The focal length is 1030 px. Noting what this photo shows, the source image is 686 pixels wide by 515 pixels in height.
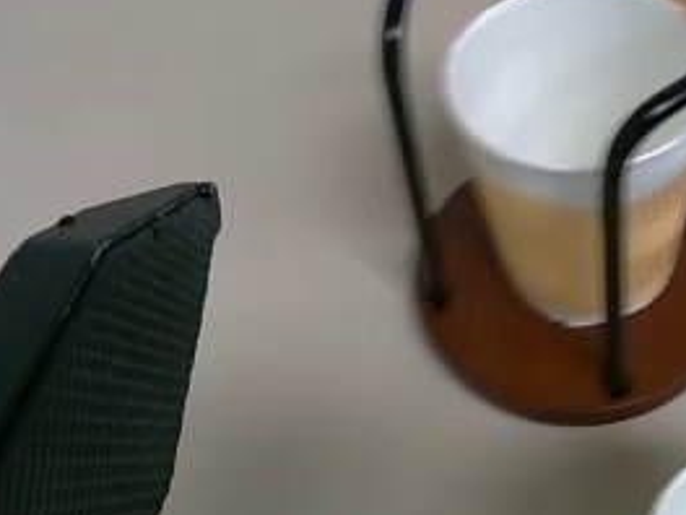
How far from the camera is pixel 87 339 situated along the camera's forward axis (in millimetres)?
75

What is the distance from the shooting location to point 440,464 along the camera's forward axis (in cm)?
30.1

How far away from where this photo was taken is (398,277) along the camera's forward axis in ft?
1.12

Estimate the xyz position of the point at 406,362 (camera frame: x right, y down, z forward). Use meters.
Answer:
(0.020, 0.032, 0.323)

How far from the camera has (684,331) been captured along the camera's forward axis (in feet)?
0.99

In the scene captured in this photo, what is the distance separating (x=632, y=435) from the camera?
0.975 ft

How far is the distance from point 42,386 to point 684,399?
10.35 inches

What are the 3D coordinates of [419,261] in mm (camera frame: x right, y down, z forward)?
(26, 1, 340)

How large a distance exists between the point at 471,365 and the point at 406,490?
0.133 feet

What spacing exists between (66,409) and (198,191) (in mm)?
36

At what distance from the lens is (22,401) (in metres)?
0.07

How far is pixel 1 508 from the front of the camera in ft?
0.21

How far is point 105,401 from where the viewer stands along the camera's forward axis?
7.9 centimetres

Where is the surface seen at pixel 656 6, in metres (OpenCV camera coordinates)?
(0.084, -0.067, 0.265)

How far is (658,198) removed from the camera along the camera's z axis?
0.807 ft
